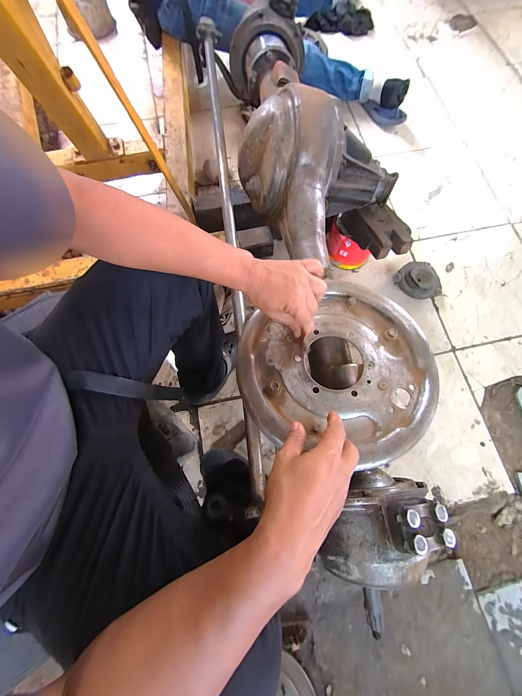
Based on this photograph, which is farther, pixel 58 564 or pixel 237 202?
pixel 237 202

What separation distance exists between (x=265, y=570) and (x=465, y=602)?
736 millimetres

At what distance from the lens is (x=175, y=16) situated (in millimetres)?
830

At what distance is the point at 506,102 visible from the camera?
1.041 m

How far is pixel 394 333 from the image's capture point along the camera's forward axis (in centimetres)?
40.0

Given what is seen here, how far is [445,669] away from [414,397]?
0.667 meters

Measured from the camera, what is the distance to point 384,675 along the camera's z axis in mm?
550

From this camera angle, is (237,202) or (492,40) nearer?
(237,202)

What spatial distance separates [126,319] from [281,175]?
407 mm

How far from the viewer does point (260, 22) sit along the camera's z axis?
1.935ft

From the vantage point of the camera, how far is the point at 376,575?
12.04 inches

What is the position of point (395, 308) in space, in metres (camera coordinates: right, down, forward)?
(0.226, -0.066, 0.419)

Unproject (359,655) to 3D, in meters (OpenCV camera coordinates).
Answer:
(0.218, 0.680, 0.552)

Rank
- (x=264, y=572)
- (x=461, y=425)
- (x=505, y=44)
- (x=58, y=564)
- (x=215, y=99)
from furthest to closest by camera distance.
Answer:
1. (x=505, y=44)
2. (x=461, y=425)
3. (x=215, y=99)
4. (x=58, y=564)
5. (x=264, y=572)

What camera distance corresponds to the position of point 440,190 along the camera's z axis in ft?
3.022

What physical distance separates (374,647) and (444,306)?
0.909 meters

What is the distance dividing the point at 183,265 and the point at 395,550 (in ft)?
1.413

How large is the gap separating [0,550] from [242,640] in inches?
7.76

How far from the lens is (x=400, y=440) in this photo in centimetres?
33.8

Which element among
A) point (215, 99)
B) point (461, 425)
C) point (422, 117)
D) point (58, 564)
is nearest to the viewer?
point (58, 564)

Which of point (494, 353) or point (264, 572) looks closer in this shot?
point (264, 572)

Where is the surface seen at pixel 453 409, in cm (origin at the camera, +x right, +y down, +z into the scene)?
(55.4, 17.8, 71.9)

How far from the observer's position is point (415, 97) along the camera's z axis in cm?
103.2
